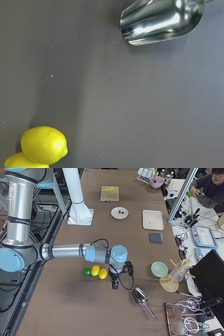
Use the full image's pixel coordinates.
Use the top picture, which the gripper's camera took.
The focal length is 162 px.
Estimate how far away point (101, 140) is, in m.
0.348
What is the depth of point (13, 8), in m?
0.314
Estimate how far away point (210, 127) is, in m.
0.350
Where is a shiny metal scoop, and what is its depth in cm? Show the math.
Position in the image: (161, 21)
Edges: (120, 22), (198, 22)
Span in the image = 198 - 120 = 78 px
Real span ≈ 14.0 cm
Depth = focal length · real span / span in the image = 162 · 14.0 / 78 = 29.1 cm
